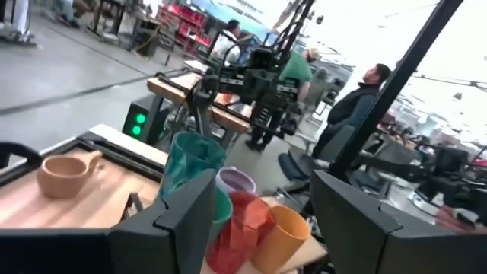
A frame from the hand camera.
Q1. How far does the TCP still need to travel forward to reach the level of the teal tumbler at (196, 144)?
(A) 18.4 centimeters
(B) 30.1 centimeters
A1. B

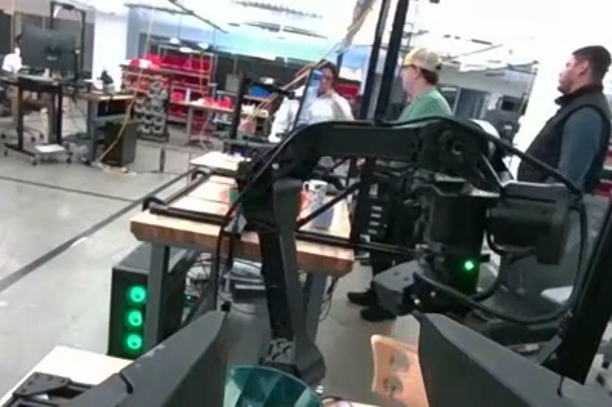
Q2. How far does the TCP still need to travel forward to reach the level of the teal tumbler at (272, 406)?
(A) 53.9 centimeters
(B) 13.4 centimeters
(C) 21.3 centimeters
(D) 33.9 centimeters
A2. C

